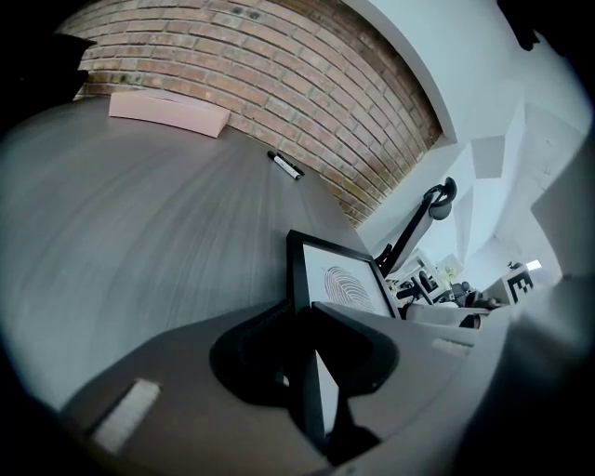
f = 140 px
Give the depth of the spot at pixel <288, 208> relative to the camera. Answer in inches.
Answer:
8.9 in
Camera-to-spot at pixel <184, 246> range? Answer in inches.
Answer:
3.7 in
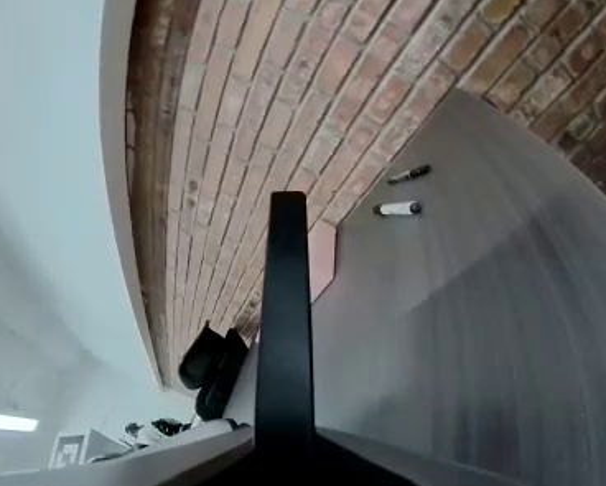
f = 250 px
Give the depth of the spot at pixel <475, 254> relative to the camera. Answer in inches.
Answer:
7.8 in
Camera-to-spot at pixel <97, 308> range? Answer in inches.
Answer:
53.7 in
